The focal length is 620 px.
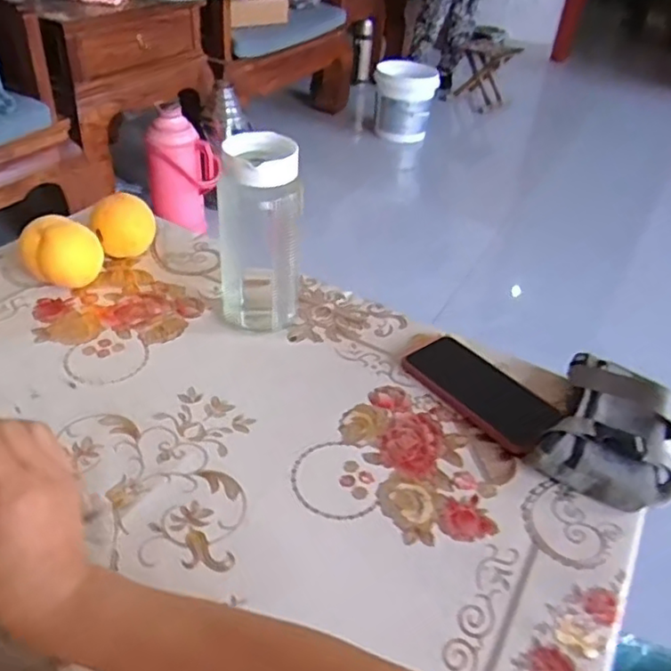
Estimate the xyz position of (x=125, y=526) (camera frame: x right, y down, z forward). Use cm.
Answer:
(-16.8, 15.3, 49.4)

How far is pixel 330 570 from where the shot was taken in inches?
19.11

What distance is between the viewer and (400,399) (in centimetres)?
63.7

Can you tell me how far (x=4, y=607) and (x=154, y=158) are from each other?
1500 mm

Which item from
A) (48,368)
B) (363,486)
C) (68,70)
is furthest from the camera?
(68,70)

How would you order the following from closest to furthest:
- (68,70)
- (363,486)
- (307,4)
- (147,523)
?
(147,523) → (363,486) → (68,70) → (307,4)

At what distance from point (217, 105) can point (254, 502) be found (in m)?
1.561

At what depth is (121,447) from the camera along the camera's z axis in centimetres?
56.0

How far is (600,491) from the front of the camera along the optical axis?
0.546 meters

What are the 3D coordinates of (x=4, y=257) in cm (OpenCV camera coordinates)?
(-42.1, -9.9, 78.3)

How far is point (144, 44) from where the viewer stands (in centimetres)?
171.2

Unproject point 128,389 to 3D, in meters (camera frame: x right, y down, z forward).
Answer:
(-0.207, 0.054, 0.618)

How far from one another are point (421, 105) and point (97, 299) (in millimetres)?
2034

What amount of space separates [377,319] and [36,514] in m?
0.457

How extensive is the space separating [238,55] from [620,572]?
6.473 ft

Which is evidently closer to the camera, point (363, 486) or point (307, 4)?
point (363, 486)

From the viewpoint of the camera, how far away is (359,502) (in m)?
0.532

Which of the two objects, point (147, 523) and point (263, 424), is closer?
point (147, 523)

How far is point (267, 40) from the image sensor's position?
7.303ft

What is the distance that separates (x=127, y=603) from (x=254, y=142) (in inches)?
16.81

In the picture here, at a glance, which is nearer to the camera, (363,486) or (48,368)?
(363,486)

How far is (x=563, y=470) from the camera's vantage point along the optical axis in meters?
0.553

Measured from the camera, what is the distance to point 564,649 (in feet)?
1.467
